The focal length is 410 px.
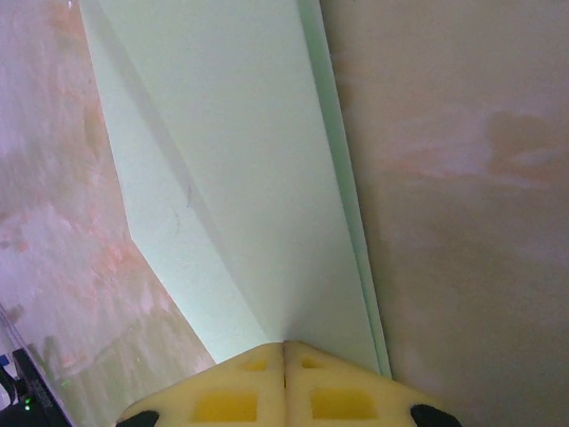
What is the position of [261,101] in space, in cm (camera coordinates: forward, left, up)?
(7.8, 0.4, 2.1)

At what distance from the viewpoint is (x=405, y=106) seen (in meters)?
0.061

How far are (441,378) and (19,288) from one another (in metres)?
0.398

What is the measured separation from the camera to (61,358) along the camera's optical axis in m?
0.302

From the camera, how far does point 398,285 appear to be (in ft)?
0.230

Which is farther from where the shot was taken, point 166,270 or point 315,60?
point 166,270

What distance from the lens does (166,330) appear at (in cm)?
14.6

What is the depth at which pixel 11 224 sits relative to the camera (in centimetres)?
31.9

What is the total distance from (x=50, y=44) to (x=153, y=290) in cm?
10.7

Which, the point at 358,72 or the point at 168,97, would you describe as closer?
the point at 358,72

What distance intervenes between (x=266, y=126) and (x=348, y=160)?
0.061 ft

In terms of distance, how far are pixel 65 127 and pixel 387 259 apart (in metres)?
0.155

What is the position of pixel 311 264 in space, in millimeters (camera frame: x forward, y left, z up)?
(80, -5, -10)

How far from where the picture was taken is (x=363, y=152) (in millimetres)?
68

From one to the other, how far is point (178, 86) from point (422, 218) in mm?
65

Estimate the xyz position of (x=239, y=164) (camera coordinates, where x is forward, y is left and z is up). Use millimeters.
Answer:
(88, 10, 11)

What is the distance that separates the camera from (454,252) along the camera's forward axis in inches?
2.42

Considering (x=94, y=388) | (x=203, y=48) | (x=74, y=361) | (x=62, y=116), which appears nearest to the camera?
(x=203, y=48)

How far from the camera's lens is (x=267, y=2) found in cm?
7.0

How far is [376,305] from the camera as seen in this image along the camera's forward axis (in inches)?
2.89

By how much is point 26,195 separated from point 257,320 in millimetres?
221

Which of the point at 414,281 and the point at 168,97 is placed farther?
the point at 168,97

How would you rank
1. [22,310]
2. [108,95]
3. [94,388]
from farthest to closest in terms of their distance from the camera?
[22,310] > [94,388] > [108,95]
